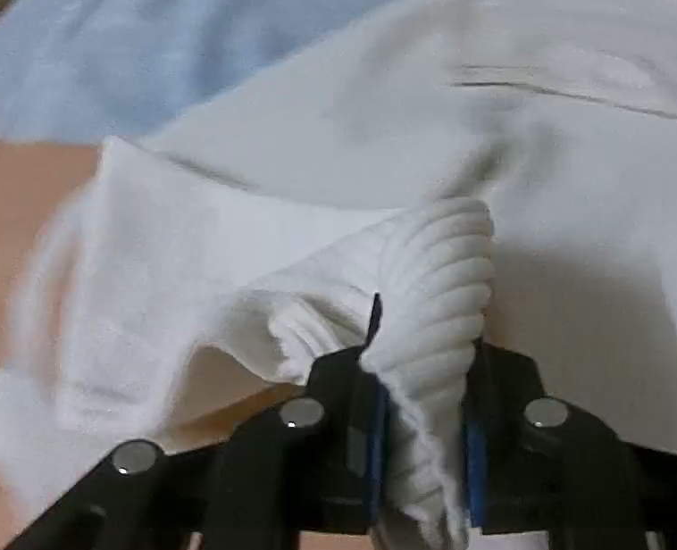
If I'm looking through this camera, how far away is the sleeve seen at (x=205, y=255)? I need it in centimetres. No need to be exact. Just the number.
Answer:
19
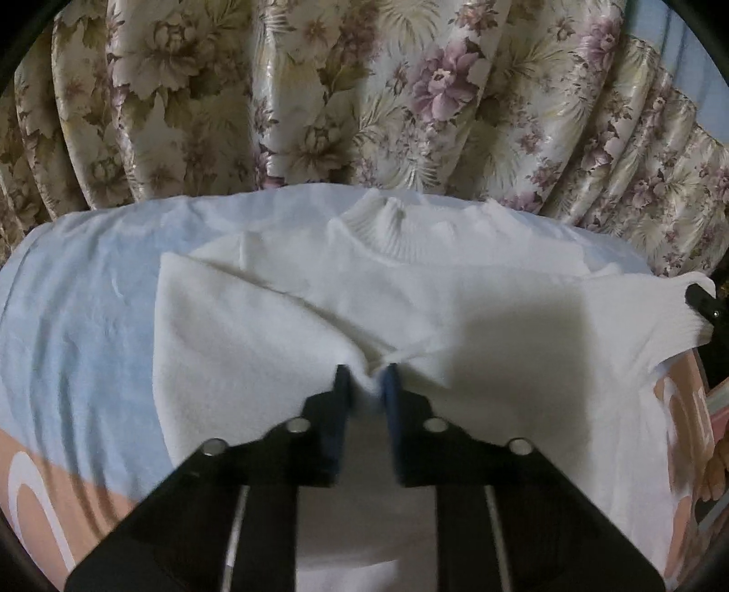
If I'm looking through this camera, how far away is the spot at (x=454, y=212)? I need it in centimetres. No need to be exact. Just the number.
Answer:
24
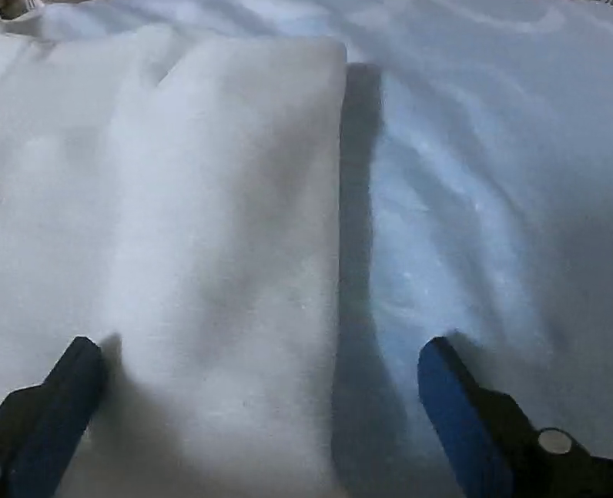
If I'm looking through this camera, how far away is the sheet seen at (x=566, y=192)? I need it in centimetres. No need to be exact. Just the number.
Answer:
15
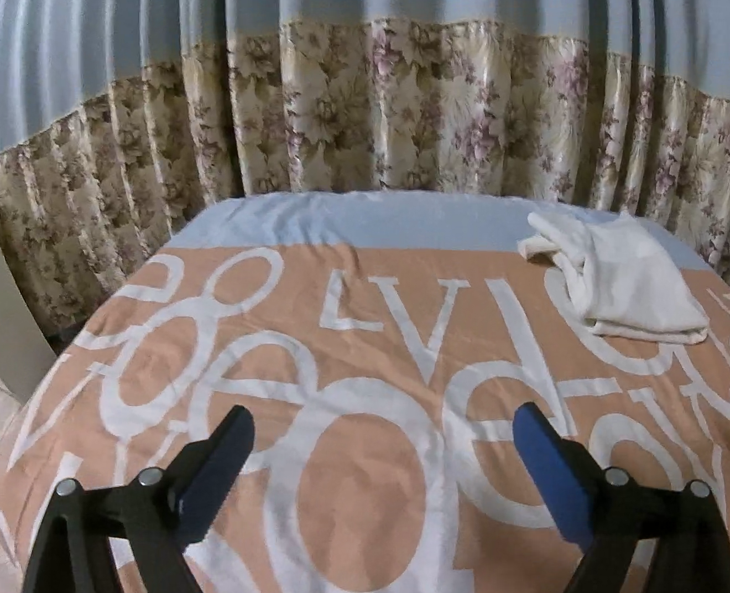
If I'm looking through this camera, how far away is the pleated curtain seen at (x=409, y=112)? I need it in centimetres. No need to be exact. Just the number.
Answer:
74
